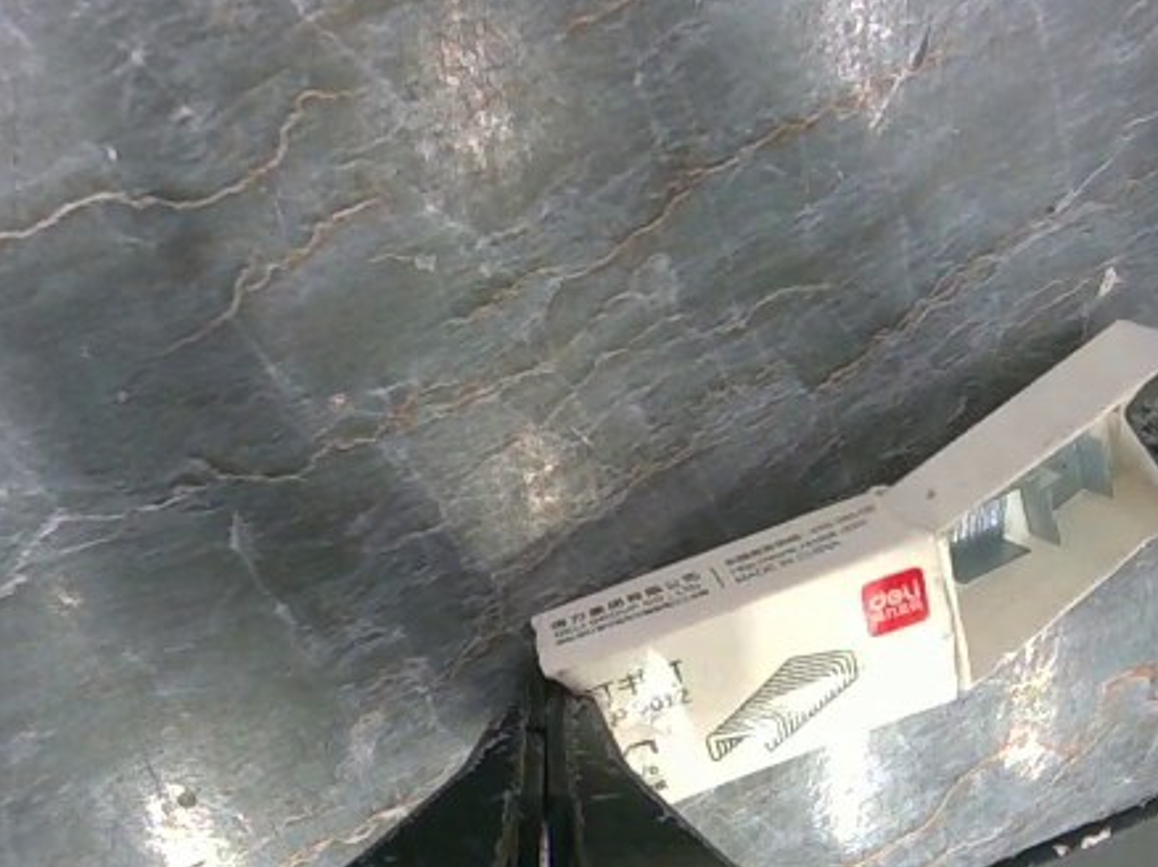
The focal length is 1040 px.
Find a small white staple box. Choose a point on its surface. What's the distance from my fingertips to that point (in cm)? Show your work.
Where the fingertips would meet: at (546, 713), depth ≈ 14.9 cm
Small white staple box: at (847, 619), depth ≈ 13.8 cm
Forward = object depth - fingertip depth = 13.8 - 14.9 = -1.1 cm
Right of the fingertips ≈ 4.0 cm
Down from the fingertips ≈ -1.4 cm
Total distance = √(forward² + right² + down²) = √((-1.1)² + 4.0² + (-1.4)²) = 4.4 cm
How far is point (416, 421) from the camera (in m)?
0.12
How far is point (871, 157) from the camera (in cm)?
12.9
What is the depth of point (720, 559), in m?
0.14
